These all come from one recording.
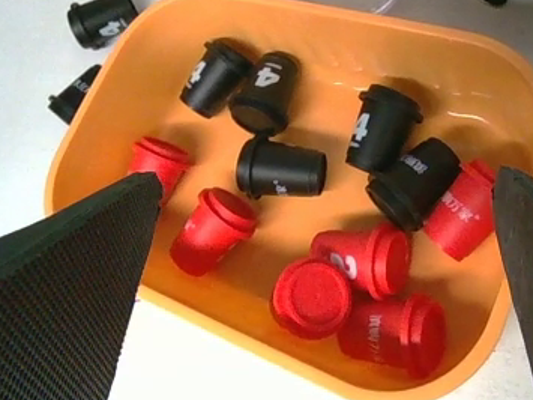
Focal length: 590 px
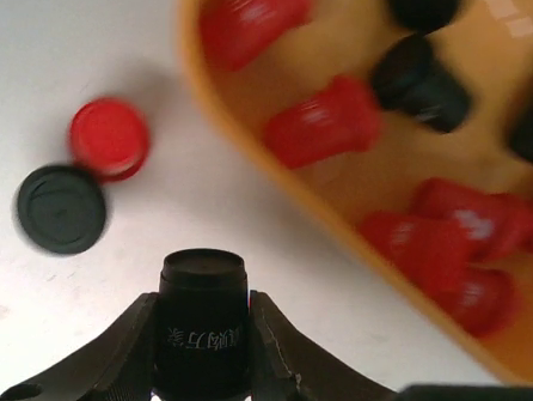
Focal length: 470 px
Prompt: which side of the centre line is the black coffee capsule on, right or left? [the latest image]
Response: right

